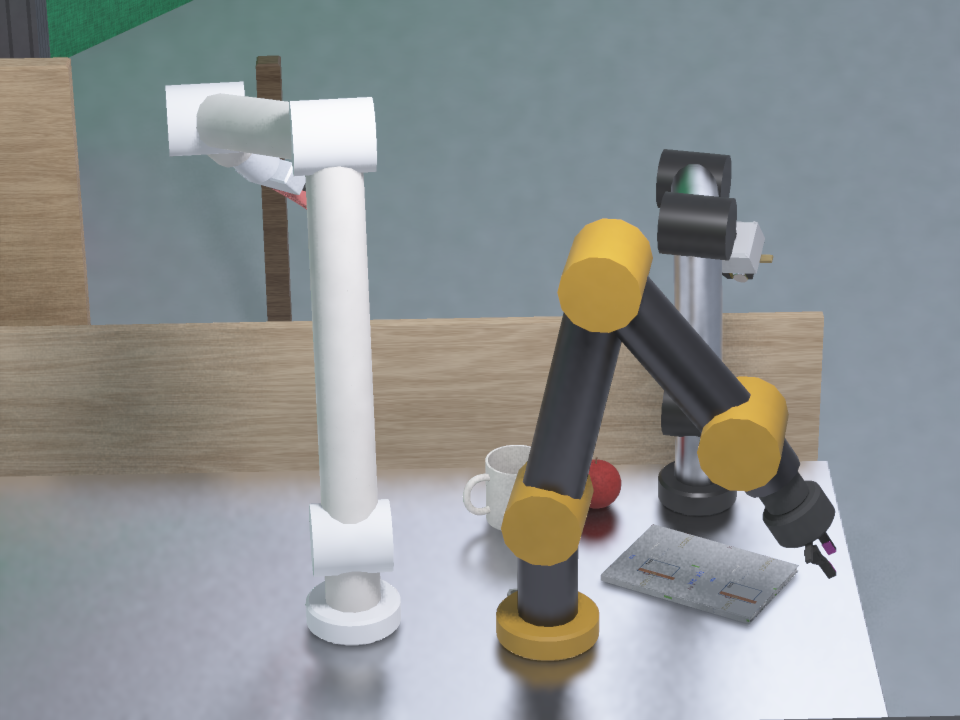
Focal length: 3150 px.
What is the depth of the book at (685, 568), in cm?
431.4
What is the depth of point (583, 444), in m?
3.80
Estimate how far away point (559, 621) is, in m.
3.92
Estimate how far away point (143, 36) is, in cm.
773.0
